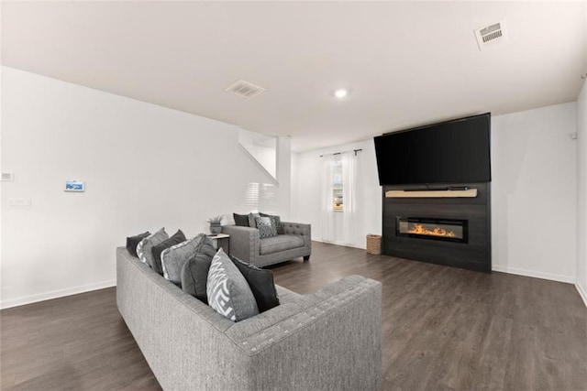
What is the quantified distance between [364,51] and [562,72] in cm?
231

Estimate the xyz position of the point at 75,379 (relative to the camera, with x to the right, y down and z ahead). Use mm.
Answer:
(-1405, 1189, 1574)

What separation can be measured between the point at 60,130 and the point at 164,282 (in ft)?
9.29

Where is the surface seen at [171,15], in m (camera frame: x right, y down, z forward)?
(-0.93, -1.38, 1.86)

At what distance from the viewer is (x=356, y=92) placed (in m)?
3.14

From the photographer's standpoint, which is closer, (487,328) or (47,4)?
(47,4)

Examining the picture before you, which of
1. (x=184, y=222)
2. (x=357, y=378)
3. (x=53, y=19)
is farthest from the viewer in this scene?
(x=184, y=222)

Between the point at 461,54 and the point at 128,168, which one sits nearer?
the point at 461,54

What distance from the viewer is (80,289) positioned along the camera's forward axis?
9.82ft

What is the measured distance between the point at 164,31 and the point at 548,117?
16.7ft

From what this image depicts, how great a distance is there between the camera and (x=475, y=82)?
113 inches

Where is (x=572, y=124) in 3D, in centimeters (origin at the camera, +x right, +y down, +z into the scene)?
(393, -101, 344)

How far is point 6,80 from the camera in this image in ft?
8.57

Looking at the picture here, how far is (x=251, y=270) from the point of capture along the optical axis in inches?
49.9

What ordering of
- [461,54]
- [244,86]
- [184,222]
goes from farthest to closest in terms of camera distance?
[184,222]
[244,86]
[461,54]

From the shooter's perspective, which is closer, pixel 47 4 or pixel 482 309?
pixel 47 4

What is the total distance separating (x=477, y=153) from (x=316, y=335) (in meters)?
4.14

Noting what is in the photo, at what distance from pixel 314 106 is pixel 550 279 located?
4238mm

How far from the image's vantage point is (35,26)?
6.53ft

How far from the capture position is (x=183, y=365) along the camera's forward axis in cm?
109

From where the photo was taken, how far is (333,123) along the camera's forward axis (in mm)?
4449

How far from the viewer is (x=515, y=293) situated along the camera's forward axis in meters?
2.98

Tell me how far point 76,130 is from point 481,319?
4.93 metres
